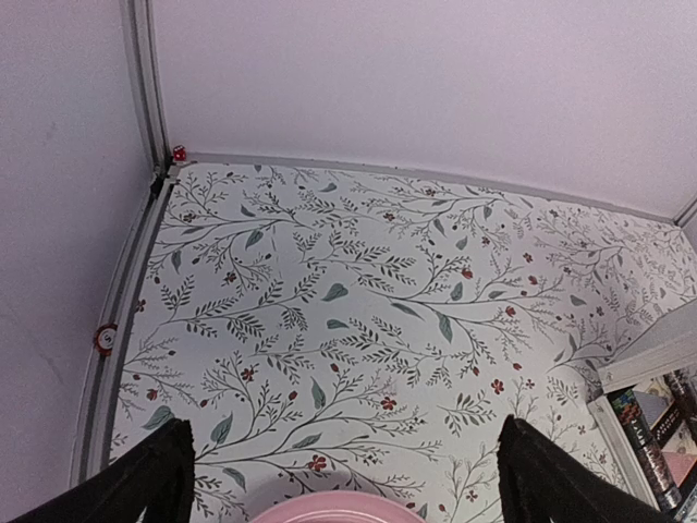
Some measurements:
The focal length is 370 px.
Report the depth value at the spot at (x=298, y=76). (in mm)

450

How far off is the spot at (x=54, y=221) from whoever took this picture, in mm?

279

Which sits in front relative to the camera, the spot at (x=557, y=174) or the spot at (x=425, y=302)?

spot at (x=425, y=302)

